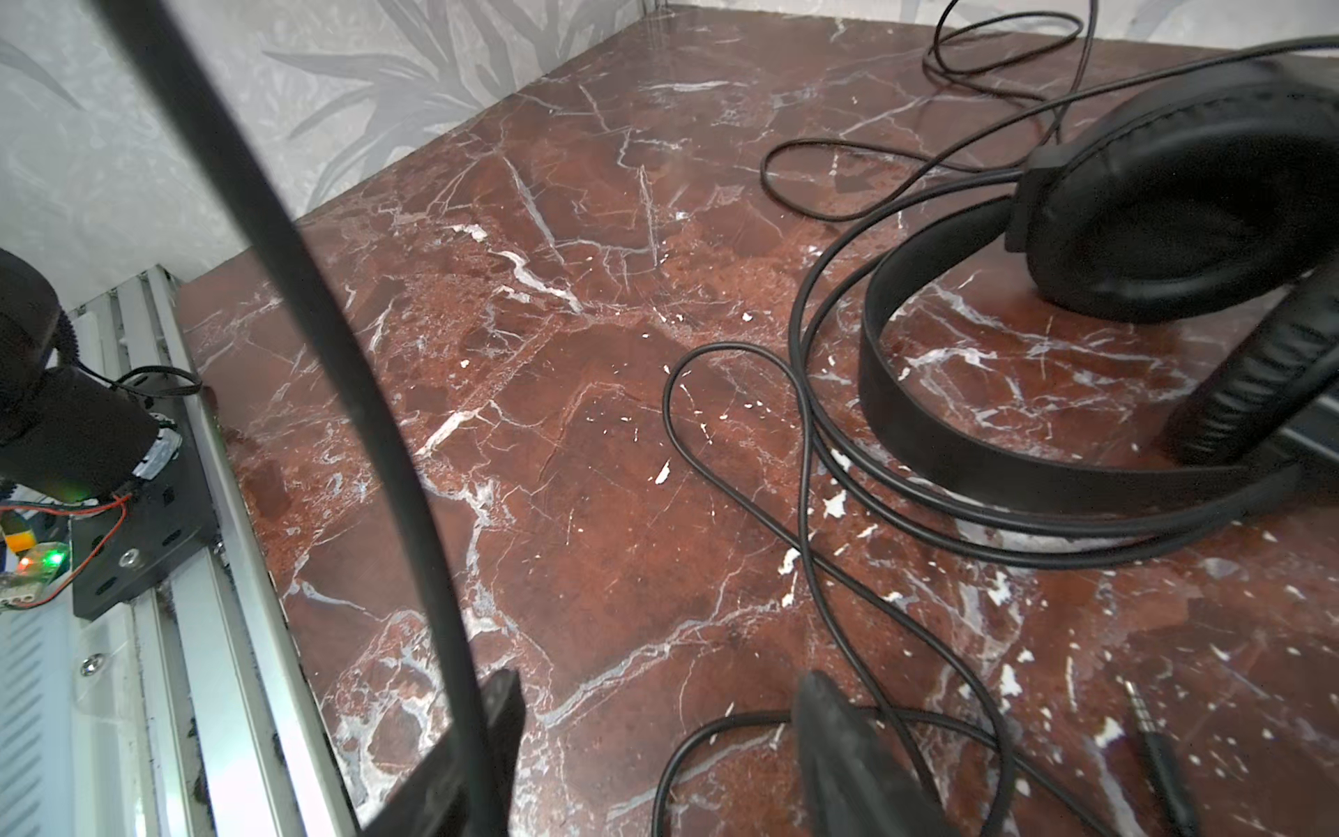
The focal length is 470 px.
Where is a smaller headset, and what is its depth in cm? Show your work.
Pixel: (1178, 213)
Edge pixels: (1099, 120), (1099, 513)
Apparent span = 513 − 120 = 393 px
True span ≈ 16.0 cm
Distance = focal length × true span / apparent span = 470 × 16.0 / 393 = 19.1 cm
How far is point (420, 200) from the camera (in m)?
0.476
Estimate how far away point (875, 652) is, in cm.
18.1
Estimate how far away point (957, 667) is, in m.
0.171
